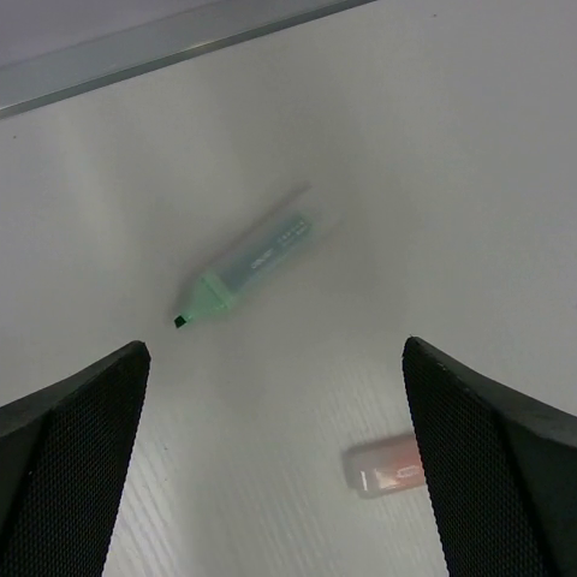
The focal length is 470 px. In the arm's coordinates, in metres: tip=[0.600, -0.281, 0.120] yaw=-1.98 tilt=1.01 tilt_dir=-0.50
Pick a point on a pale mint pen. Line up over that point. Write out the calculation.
Pale mint pen: at (309, 215)
Where the gripper would land: (247, 349)
Offset right in the picture ≈ 0.032 m
Offset up in the picture ≈ 0.072 m
Picture right, in the arm's axes = (cos(yaw), sin(yaw)) = (cos(-1.98), sin(-1.98)) = (-0.398, -0.917)
Picture up, in the arm's axes = (-sin(yaw), cos(yaw)) = (0.917, -0.398)
Move = offset right * picture right + offset up * picture up = 0.032 * (-0.398, -0.917) + 0.072 * (0.917, -0.398) = (0.053, -0.058) m
New position = tip + move = (0.600, -0.281) + (0.053, -0.058) = (0.653, -0.339) m
Distance to move = sqrt(0.053^2 + (-0.058)^2) = 0.079 m
Lined up before the move (within 0.02 m)? 0.079 >= 0.02, so no
